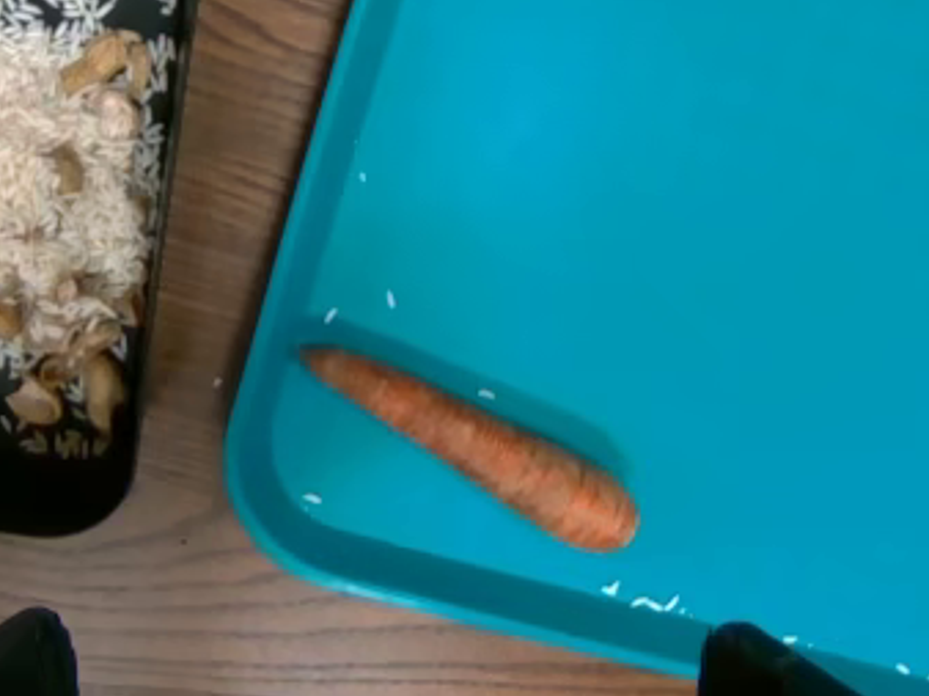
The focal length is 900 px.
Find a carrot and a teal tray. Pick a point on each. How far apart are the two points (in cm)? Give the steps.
Carrot: pixel (531, 474), depth: about 28.5 cm
Teal tray: pixel (781, 188), depth: about 29.6 cm
Offset in the image plane: about 12.6 cm
Depth offset = 29.6 - 28.5 = 1.1 cm
Straight-line distance = sqrt(offset in the image plane^2 + depth offset^2) = sqrt(12.6^2 + 1.1^2) = 12.6 cm
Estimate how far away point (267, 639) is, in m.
0.315
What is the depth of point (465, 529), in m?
0.311
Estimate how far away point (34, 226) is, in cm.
26.1
